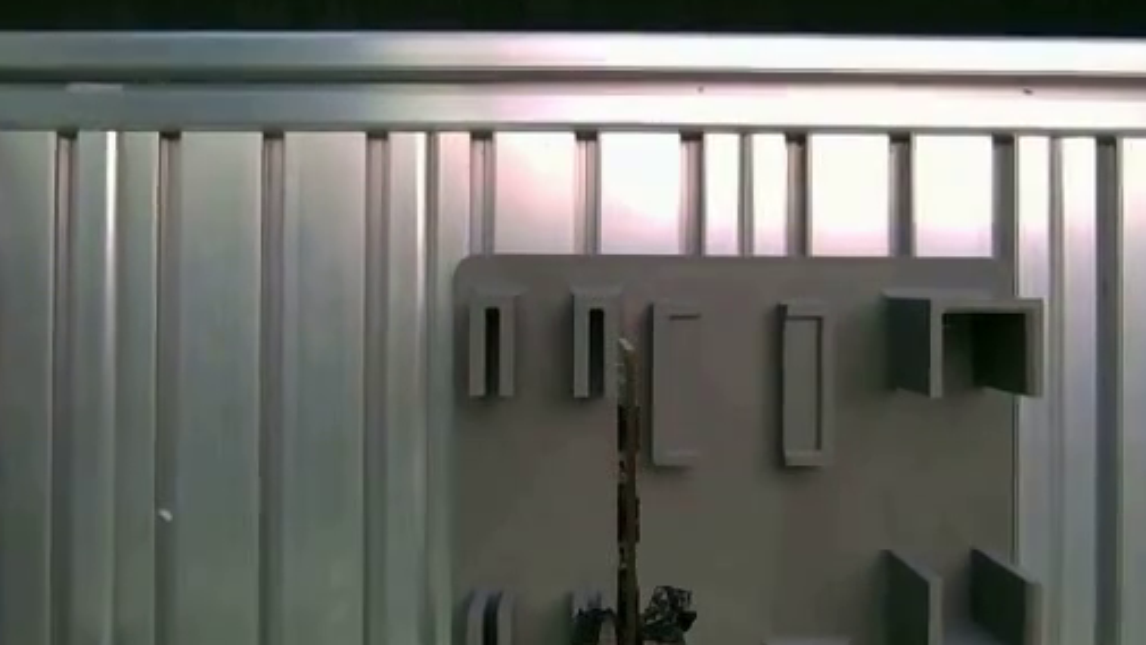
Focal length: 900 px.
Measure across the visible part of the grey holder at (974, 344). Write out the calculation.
Real size: about 5.0 cm
Edges: (888, 345), (1042, 345)
Size in pixels = 1042 - 888 = 154 px
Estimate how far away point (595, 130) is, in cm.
34.1
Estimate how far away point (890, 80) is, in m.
0.341
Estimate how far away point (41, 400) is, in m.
0.337
